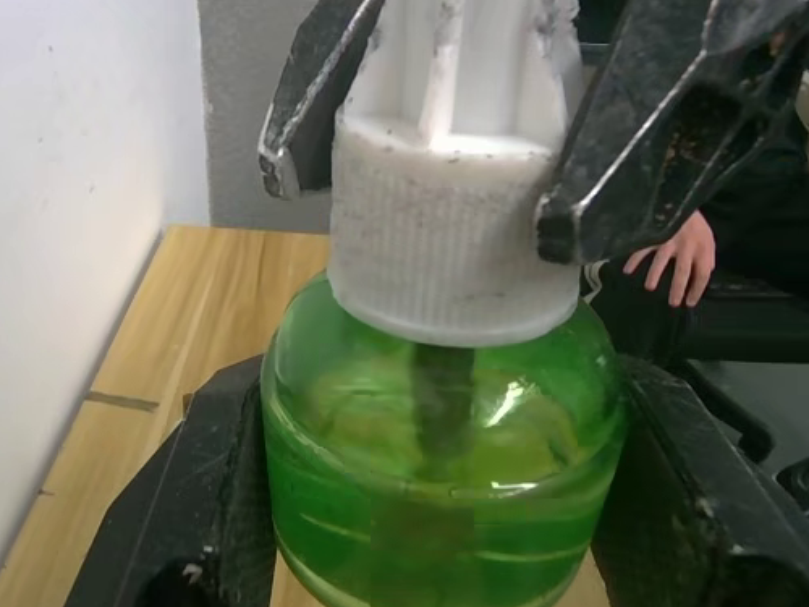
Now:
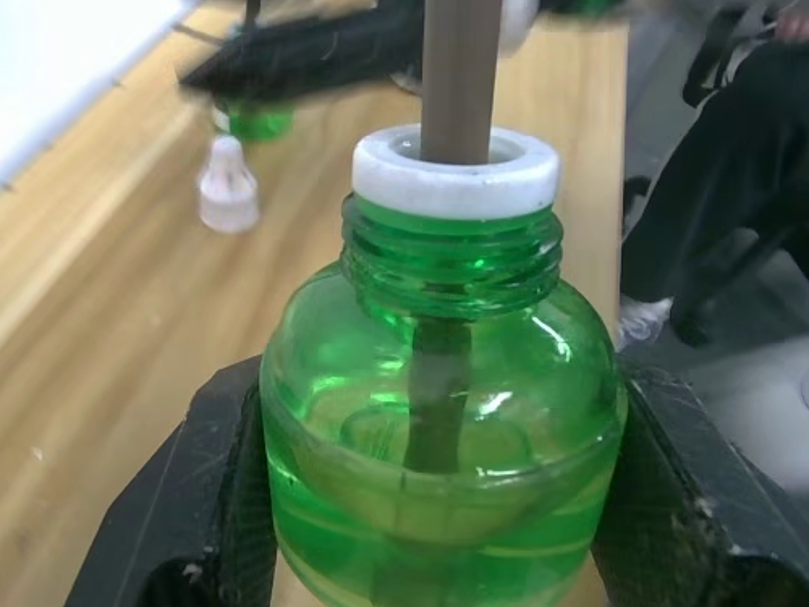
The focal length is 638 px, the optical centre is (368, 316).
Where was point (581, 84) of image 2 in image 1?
hidden
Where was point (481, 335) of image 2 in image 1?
moved
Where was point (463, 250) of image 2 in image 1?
moved
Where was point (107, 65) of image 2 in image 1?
[25, 472]
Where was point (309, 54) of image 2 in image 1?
hidden
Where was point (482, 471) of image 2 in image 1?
moved
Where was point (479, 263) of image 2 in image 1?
moved
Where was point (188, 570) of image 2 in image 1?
on the gripper
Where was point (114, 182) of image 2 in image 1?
out of view
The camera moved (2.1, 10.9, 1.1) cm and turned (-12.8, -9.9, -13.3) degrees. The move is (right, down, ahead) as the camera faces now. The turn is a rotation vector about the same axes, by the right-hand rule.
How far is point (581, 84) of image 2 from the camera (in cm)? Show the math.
In image 1: hidden, so can't triangulate
Depth ≈ 42.4 cm
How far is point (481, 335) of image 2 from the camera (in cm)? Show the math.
In image 1: it moved, so can't triangulate
Depth ≈ 6.6 cm
